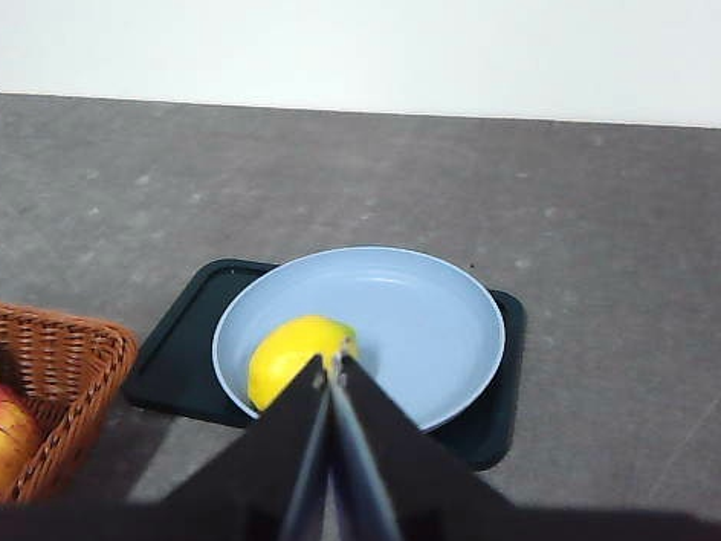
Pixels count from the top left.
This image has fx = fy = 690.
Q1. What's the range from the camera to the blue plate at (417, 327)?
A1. 19.8 in

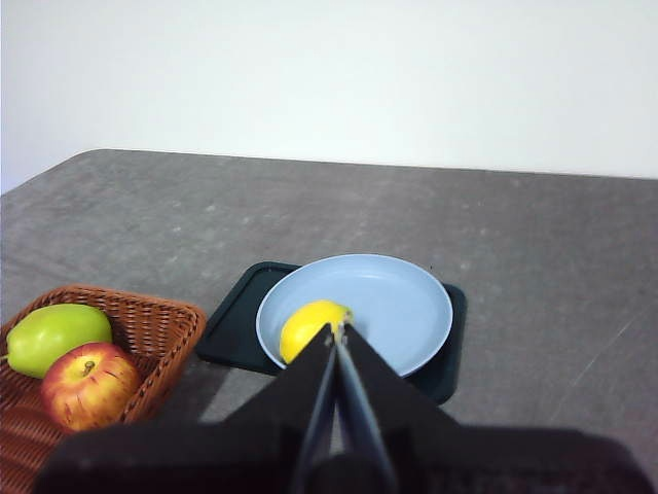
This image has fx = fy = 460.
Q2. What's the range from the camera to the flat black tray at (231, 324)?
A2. 19.9 in

